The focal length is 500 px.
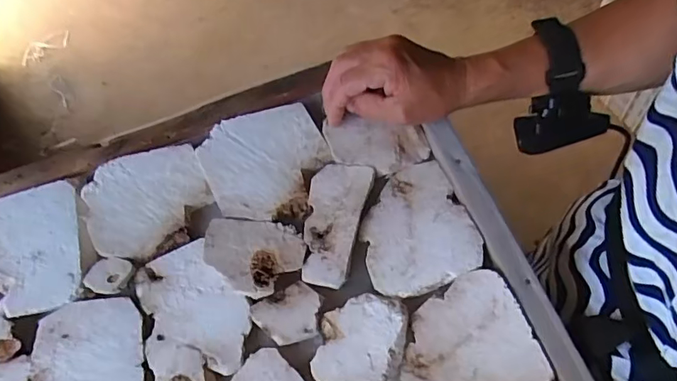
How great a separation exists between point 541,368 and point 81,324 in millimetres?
356

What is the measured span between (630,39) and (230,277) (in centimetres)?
36.2

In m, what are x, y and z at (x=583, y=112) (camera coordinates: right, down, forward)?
(0.200, -0.064, 0.422)

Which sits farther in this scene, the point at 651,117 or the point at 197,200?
the point at 197,200

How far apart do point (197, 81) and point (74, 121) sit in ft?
1.423

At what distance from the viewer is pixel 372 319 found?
385mm

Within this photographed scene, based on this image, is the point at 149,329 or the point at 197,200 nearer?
the point at 149,329

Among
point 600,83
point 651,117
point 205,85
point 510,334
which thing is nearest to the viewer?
point 651,117

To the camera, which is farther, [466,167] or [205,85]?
[205,85]

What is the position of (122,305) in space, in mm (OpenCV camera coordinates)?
(-180, 96, 401)

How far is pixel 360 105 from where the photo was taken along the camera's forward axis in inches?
16.96

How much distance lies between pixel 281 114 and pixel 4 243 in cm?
27.0

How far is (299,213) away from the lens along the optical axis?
0.434 metres

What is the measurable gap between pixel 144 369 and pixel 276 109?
0.250 m

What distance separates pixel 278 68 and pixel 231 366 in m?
1.296

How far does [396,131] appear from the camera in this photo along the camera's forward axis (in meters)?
0.441

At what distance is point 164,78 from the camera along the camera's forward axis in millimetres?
1551

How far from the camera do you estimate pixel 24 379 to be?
0.377 meters

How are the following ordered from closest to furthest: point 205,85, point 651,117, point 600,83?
point 651,117 → point 600,83 → point 205,85

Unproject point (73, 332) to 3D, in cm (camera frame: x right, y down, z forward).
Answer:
(-21.6, 11.7, 39.1)

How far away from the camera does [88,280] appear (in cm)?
40.5

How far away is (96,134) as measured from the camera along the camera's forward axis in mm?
1573

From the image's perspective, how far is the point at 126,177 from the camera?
438mm
